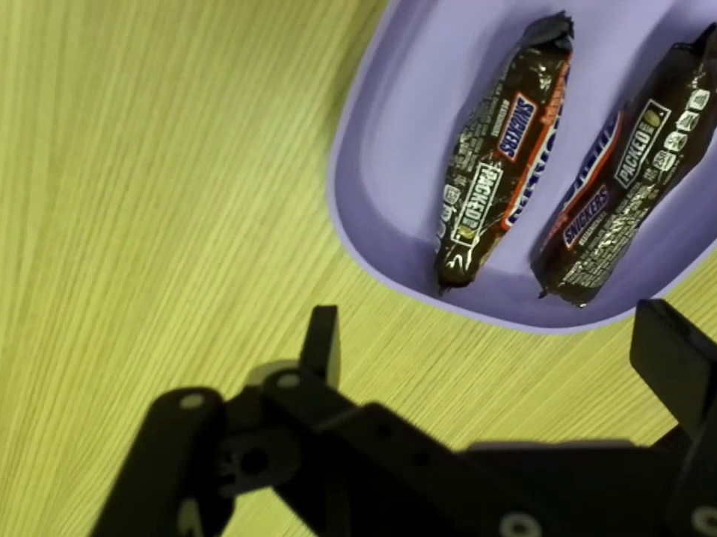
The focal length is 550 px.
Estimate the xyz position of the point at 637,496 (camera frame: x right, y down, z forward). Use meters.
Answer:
(0.042, 0.034, 0.080)

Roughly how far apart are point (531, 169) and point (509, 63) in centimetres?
4.3

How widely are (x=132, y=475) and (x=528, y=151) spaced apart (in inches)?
7.11

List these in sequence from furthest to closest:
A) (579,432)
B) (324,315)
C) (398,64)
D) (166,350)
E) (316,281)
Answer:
(579,432)
(166,350)
(316,281)
(398,64)
(324,315)

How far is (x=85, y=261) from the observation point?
27.7cm

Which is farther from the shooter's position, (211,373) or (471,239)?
(211,373)

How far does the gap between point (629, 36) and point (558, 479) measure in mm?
203

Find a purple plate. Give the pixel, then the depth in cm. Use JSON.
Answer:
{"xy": [398, 150], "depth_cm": 24.7}

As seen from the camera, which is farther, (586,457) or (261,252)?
(261,252)

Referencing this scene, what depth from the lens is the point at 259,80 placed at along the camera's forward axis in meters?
0.228

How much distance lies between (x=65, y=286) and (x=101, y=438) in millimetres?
123

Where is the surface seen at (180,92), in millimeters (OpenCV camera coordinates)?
(-74, -73, 229)

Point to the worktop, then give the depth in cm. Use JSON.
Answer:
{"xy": [88, 187], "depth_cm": 25.3}

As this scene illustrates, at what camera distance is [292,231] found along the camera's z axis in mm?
271

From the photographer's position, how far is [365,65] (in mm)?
195

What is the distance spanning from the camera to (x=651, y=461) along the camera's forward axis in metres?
0.087

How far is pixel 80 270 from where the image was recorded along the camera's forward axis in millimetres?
279

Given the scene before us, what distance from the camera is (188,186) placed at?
255 millimetres

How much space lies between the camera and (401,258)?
267 mm
